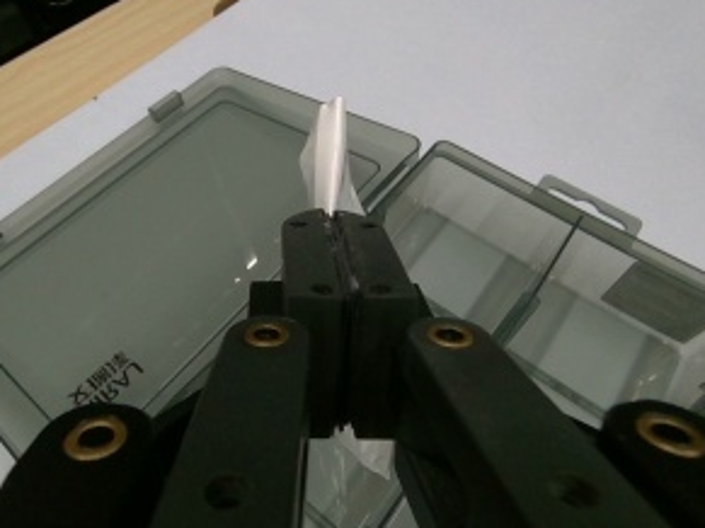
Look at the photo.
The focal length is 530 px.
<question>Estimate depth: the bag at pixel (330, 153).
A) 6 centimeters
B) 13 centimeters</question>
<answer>B) 13 centimeters</answer>
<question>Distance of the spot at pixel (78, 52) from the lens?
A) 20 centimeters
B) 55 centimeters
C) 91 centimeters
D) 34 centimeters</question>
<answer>D) 34 centimeters</answer>
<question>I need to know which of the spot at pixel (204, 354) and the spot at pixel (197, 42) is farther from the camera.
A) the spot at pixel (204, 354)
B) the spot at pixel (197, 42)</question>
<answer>B) the spot at pixel (197, 42)</answer>
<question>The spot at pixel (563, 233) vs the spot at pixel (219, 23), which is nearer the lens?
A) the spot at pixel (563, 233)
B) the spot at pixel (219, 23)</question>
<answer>A) the spot at pixel (563, 233)</answer>
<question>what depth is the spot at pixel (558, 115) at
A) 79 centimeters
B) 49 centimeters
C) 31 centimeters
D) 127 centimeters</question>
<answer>C) 31 centimeters</answer>
